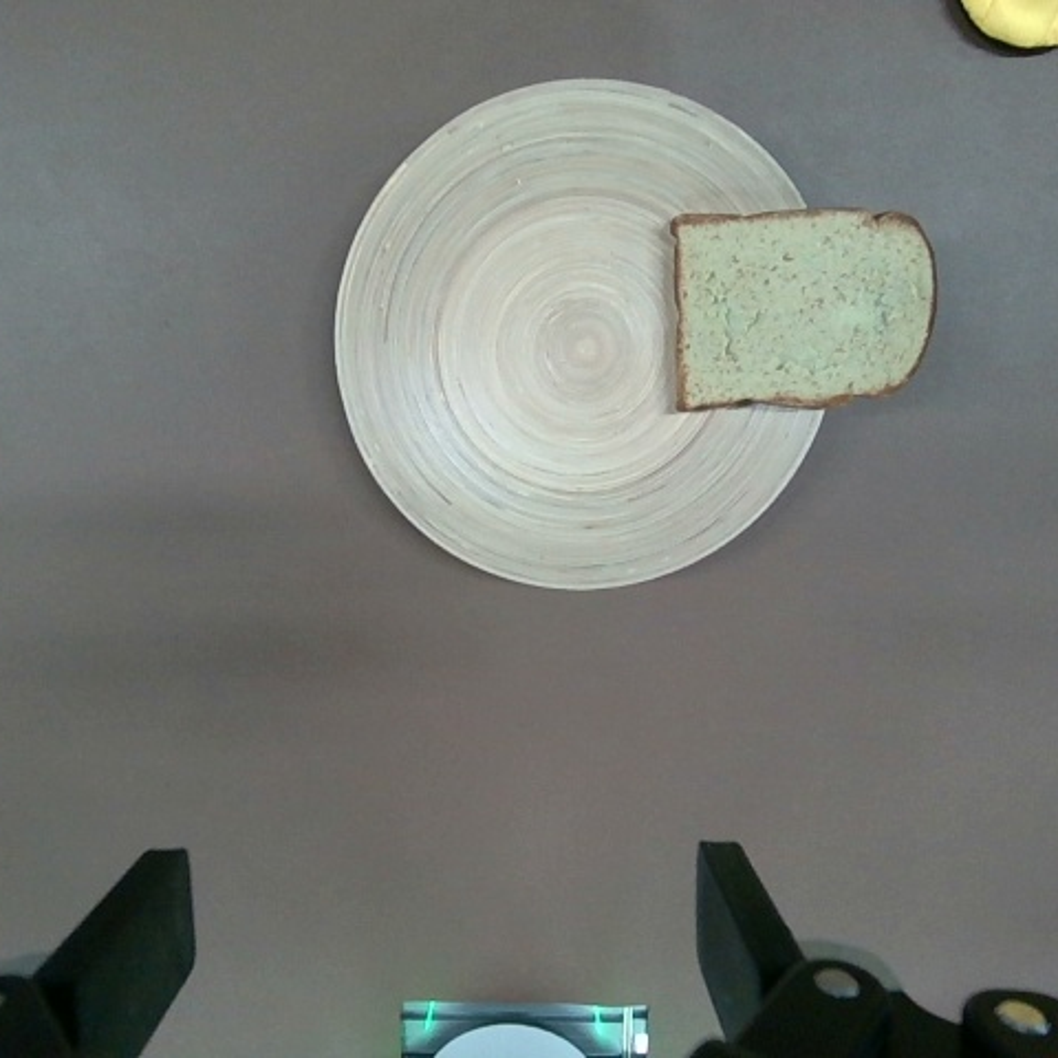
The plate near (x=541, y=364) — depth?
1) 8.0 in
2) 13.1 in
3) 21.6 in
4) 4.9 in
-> 3
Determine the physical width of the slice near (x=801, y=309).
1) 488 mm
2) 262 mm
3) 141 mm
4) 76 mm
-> 3
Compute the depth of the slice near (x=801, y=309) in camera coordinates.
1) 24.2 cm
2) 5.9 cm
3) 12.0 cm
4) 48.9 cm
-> 4
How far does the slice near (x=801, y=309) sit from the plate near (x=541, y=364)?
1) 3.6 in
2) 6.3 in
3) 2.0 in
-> 2
